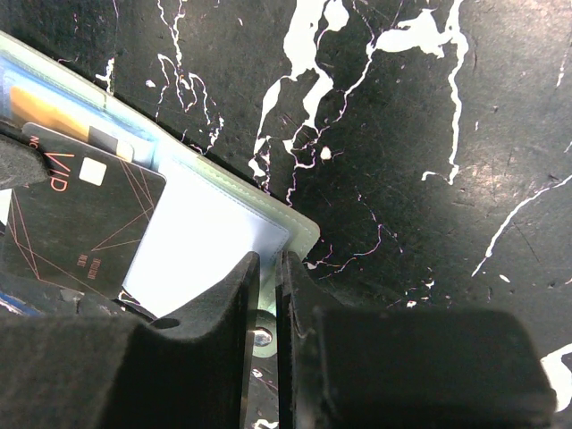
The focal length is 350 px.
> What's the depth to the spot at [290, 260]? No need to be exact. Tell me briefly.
130 millimetres, roughly.
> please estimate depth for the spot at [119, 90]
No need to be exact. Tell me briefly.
139 millimetres or so.
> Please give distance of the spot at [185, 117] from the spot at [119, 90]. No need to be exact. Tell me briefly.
Around 30 millimetres, point to point.
